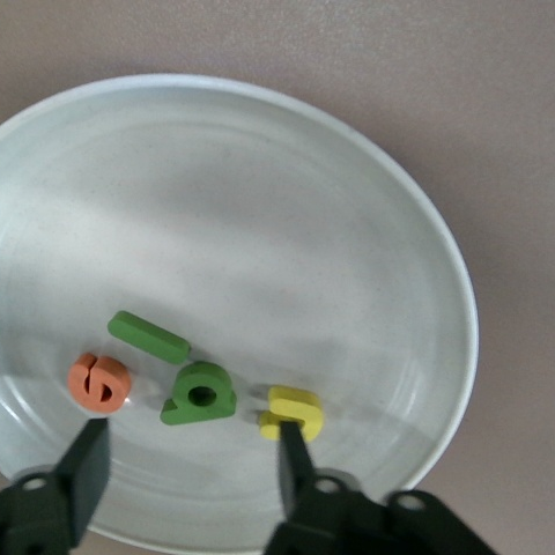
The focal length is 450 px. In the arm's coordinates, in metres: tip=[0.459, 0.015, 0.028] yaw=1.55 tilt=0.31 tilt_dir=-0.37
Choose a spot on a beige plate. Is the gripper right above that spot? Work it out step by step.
Beige plate: pixel (200, 152)
Where the gripper would land: (204, 405)
Gap right in the picture ≈ 0.001 m
Gap up in the picture ≈ 0.100 m
Picture right, in the arm's axes = (cos(yaw), sin(yaw)) = (cos(1.55), sin(1.55)) = (0.021, 1.000)
Picture up, in the arm's axes = (-sin(yaw), cos(yaw)) = (-1.000, 0.021)
Move = gap right × picture right + gap up × picture up = 0.001 × (0.021, 1.000) + 0.100 × (-1.000, 0.021) = (-0.100, 0.003) m
Goal = tip + move = (0.459, 0.015) + (-0.100, 0.003) = (0.359, 0.018) m
Distance to move = √((-0.100)² + 0.003²) = 0.100 m
Lined up (within 0.02 m)? 0.100 ≥ 0.02, so no
